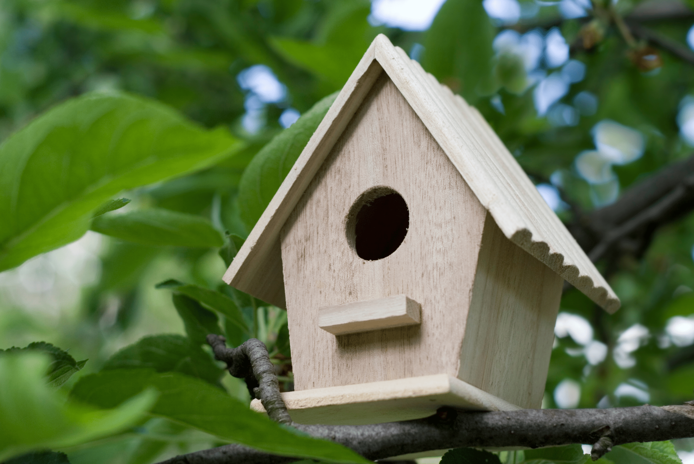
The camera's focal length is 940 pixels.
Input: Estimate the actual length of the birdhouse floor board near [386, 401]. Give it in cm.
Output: I'd put the birdhouse floor board near [386, 401] at 9.6 centimeters.
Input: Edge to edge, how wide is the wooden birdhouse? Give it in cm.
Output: Approximately 13.0 centimeters.
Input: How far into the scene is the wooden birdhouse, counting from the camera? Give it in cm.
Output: It's roughly 35.6 centimeters from the lens.
